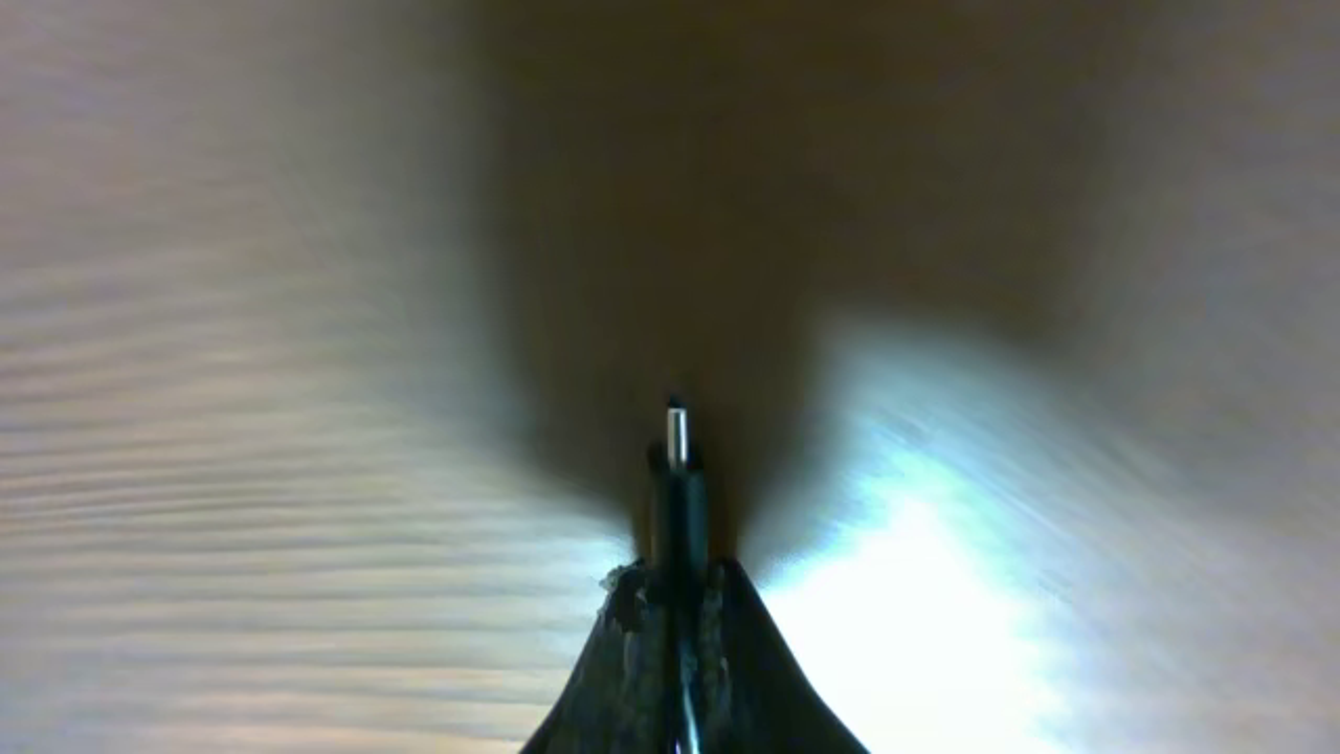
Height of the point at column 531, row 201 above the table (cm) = 0
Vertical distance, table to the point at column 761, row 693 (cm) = 3
